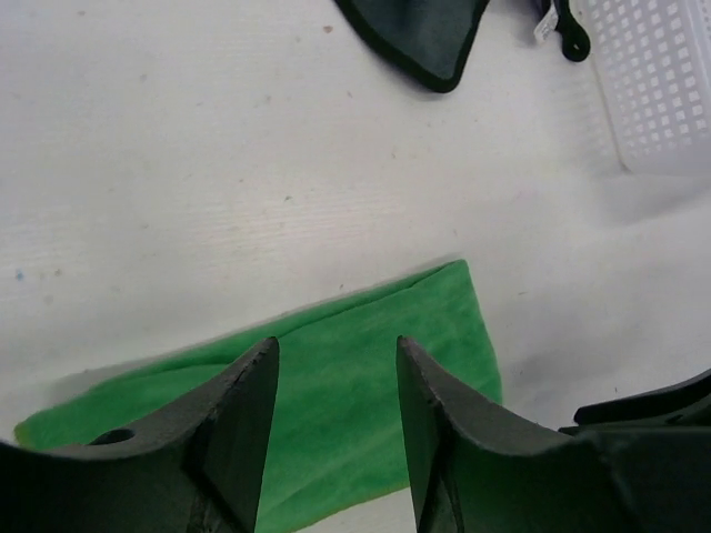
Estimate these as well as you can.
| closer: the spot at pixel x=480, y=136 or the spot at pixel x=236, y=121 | spot at pixel x=236, y=121 |
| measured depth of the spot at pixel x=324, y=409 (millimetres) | 280 |
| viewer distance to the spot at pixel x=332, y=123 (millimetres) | 304 |
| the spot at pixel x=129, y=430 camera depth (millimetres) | 75 |
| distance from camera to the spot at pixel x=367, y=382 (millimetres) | 291 |
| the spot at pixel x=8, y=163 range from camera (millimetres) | 236 |
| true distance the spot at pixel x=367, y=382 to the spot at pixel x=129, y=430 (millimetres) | 226 |
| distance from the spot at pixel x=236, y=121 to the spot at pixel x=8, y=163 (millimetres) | 127 |
